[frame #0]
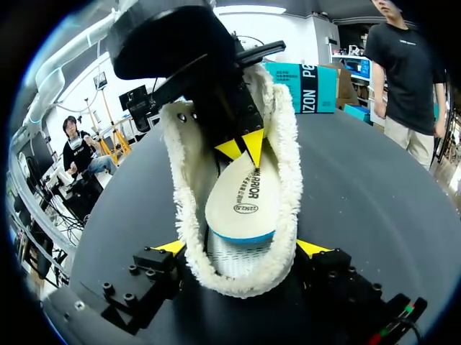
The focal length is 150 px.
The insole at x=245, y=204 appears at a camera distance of 10.4 cm.
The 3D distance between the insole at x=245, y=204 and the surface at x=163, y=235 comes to 9.3 cm.
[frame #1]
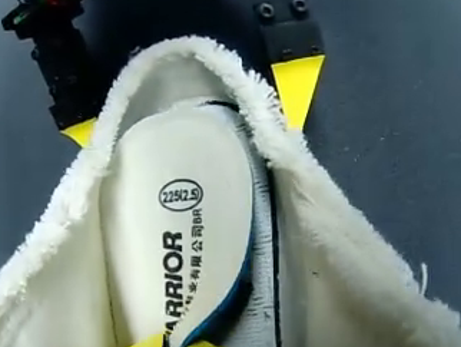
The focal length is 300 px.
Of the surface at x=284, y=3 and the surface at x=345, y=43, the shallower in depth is the surface at x=284, y=3.
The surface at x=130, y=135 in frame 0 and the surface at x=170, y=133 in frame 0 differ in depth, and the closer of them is the surface at x=170, y=133 in frame 0.
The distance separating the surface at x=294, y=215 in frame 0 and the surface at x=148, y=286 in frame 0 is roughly 8.4 cm.
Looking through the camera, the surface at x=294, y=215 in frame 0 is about 8.0 cm away.
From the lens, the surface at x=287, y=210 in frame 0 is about 8.2 cm away.
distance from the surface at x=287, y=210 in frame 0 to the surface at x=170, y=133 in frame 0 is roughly 10.0 cm
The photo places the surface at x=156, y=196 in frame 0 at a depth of 17.5 cm.
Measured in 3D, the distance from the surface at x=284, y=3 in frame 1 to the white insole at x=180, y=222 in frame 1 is 9.2 cm.
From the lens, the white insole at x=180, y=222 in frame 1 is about 10.8 cm away.
